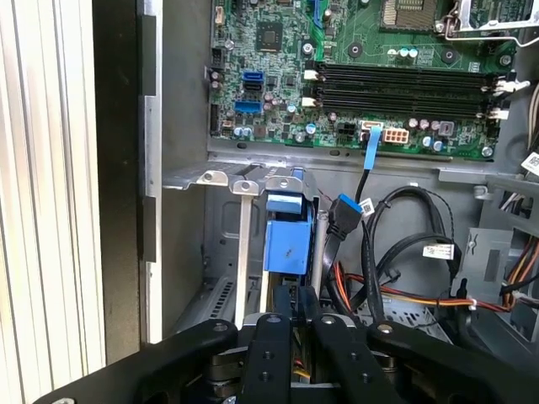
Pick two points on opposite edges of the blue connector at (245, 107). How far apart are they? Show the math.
True size ≈ 2.4 cm
Edge pixels: (234, 107), (261, 107)
Size in the image = 261 − 234 = 27 px
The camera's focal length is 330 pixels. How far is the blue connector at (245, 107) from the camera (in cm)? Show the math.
Depth = focal length × true size / size in the image = 330 × 2.4 / 27 = 29.3 cm
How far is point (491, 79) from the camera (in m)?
0.26
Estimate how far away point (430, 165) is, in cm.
29.9
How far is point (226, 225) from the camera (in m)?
0.33
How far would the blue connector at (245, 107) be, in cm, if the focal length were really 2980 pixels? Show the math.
Depth = focal length × true size / size in the image = 2980 × 2.4 / 27 = 264.9 cm
